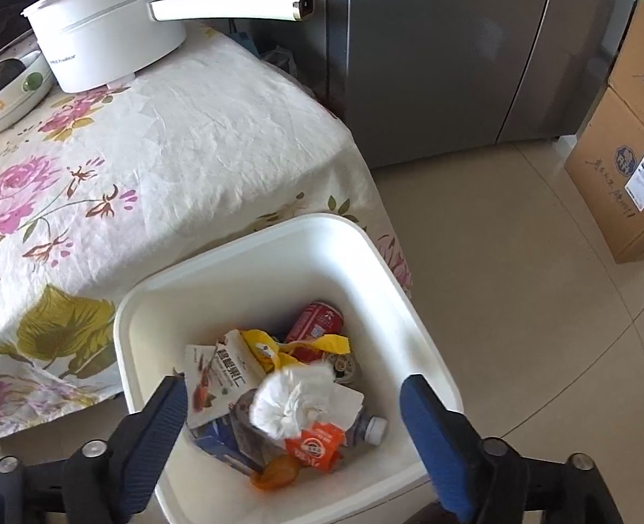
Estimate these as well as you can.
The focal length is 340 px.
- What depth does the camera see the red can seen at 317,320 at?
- Somewhere near 0.371 m.
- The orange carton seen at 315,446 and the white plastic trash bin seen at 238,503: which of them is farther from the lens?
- The farther one is the orange carton.
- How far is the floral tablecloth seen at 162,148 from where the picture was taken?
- Maybe 0.267 m.
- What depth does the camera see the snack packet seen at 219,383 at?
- Close to 0.298 m.
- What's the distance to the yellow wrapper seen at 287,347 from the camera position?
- About 0.341 m from the camera.
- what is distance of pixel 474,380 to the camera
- It's roughly 0.463 m from the lens.
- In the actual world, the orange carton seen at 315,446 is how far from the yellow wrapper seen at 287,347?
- Somewhere around 0.106 m.
